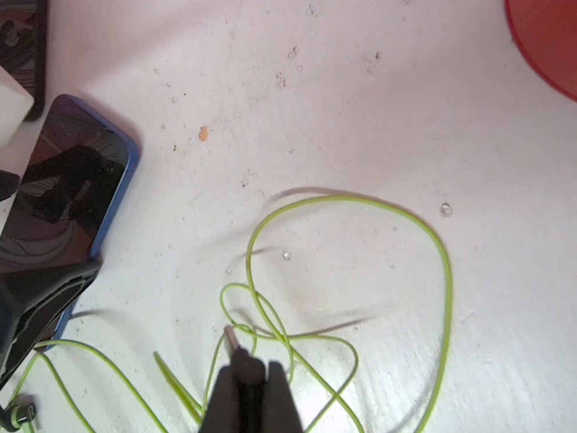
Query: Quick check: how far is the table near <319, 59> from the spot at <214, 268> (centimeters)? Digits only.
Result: 11.9
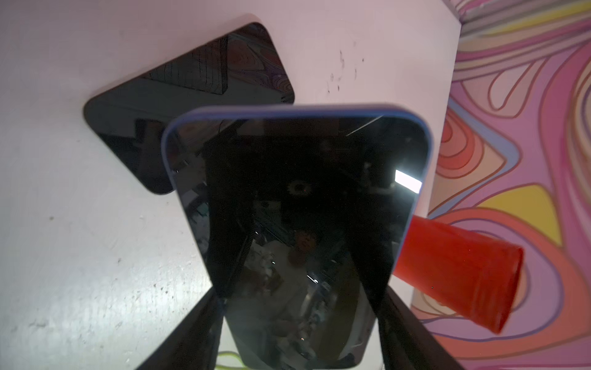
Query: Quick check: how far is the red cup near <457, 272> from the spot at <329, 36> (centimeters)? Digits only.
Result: 31.1
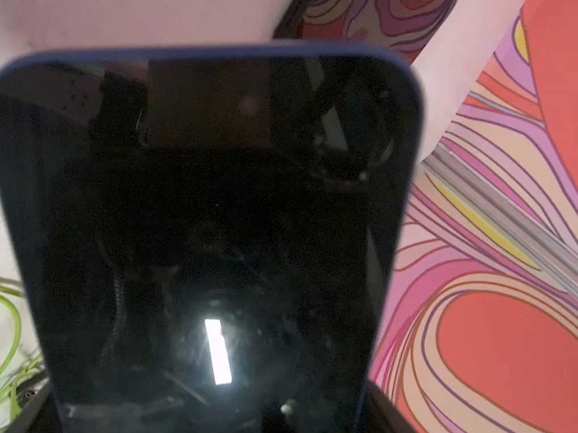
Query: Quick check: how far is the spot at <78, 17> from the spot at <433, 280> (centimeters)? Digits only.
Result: 66.2
